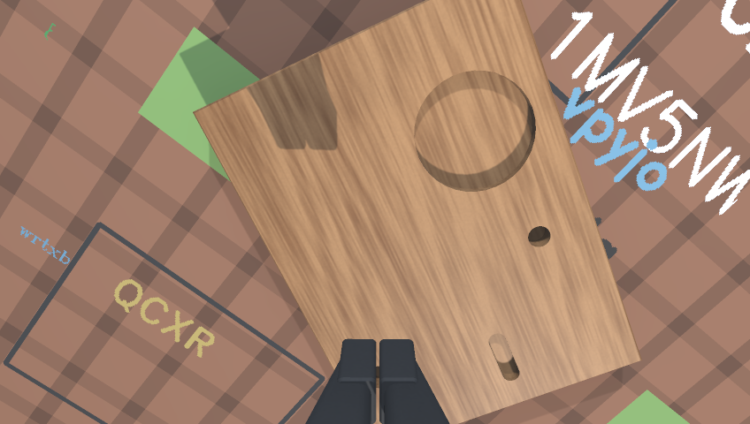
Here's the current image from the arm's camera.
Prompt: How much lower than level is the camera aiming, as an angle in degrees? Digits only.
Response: 73

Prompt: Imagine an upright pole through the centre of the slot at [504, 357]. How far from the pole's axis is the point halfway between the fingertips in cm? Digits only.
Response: 5

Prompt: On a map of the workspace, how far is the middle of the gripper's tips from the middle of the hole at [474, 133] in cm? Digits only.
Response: 6

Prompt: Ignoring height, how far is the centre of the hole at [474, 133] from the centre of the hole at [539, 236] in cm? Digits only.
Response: 4

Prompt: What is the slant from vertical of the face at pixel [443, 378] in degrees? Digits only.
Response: 90

